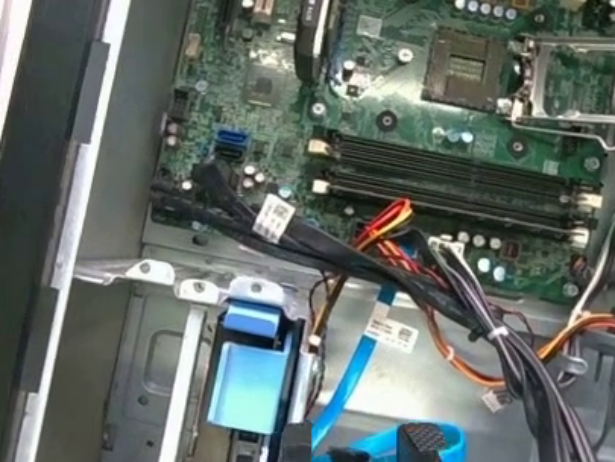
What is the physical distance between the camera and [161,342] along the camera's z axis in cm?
34.5

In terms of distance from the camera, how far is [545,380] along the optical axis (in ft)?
0.848

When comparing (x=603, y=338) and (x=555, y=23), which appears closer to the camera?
(x=603, y=338)

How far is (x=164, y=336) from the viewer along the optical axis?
1.133ft

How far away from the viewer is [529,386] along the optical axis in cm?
26.0

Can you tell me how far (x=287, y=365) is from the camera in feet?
0.648

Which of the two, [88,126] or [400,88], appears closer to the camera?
[88,126]

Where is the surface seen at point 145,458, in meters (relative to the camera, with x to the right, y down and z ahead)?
(-0.091, 0.127, 0.340)

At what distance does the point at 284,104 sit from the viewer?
33.4cm

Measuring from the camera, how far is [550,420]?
9.62 inches

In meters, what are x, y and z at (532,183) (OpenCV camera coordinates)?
(0.123, -0.026, 0.326)

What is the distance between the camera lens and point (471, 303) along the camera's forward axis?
0.272m

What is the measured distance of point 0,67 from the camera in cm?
35.3

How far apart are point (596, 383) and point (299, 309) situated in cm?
17.1

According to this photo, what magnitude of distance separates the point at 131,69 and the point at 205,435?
15.0 cm

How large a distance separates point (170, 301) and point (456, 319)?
161 mm

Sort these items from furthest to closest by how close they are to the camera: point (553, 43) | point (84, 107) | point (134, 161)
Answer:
point (553, 43)
point (134, 161)
point (84, 107)

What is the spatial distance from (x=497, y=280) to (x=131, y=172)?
198 mm

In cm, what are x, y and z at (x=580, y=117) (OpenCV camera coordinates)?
(14.5, -6.0, 31.4)

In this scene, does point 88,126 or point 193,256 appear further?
point 193,256

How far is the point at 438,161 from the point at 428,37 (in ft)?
0.237

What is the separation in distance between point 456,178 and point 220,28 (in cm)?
15.4

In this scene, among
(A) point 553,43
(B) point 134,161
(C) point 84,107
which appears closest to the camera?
(C) point 84,107
